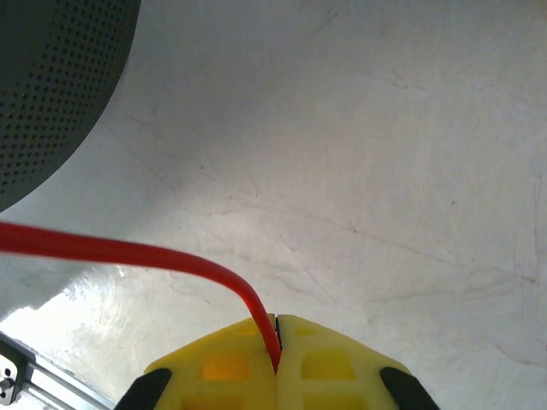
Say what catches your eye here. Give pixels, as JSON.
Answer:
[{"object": "cable", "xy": [129, 251]}]

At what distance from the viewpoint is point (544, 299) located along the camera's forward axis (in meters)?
0.18

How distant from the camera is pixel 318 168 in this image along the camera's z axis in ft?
0.61

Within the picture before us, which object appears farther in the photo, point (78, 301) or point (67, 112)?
point (78, 301)

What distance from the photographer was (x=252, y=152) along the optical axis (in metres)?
0.19

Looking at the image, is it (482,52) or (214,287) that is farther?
(214,287)

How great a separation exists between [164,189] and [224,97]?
0.232 feet

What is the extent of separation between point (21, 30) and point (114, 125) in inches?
3.09

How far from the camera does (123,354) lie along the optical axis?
276 mm

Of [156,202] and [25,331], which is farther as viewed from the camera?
[25,331]

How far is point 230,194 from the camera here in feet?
0.67

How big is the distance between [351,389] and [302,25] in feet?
0.53

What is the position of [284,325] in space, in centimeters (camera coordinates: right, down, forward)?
(0.4, 2.9, 8.3)

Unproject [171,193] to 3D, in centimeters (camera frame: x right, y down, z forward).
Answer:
(-6.3, -0.8, 21.5)

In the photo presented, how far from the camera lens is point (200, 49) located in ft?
0.59

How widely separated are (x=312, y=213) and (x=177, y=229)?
0.298 feet

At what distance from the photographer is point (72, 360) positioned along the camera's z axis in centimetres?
29.5

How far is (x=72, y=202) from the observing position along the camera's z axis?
23.7 centimetres
